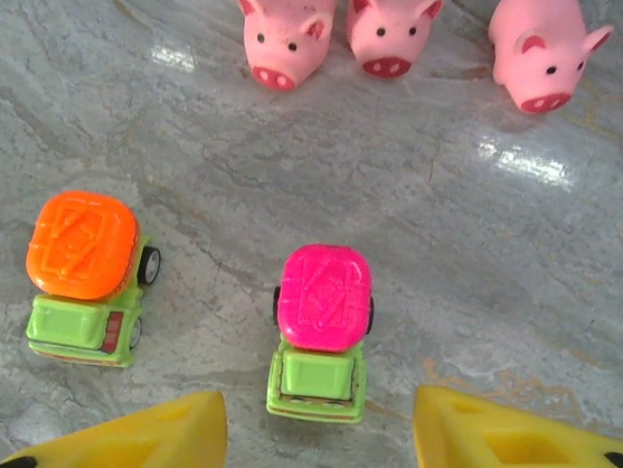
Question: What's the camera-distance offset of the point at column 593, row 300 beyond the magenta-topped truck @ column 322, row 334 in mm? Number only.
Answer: 38

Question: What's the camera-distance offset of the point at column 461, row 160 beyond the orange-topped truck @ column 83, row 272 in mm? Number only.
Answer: 49

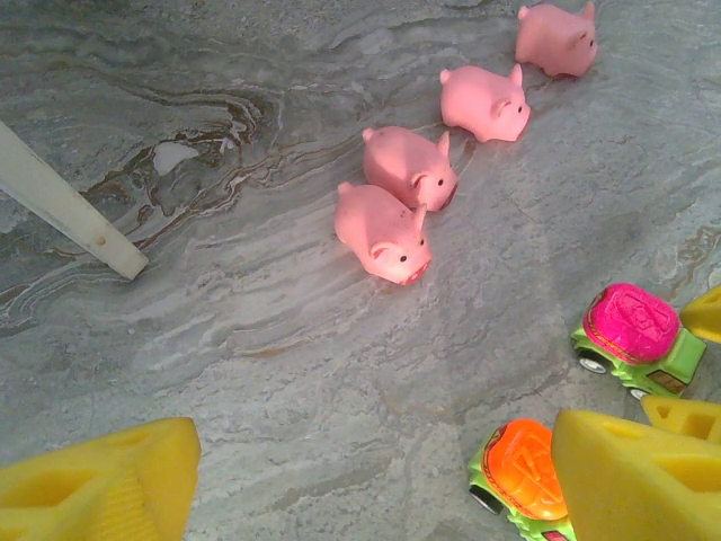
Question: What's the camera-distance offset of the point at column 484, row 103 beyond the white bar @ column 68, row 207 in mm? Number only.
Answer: 71

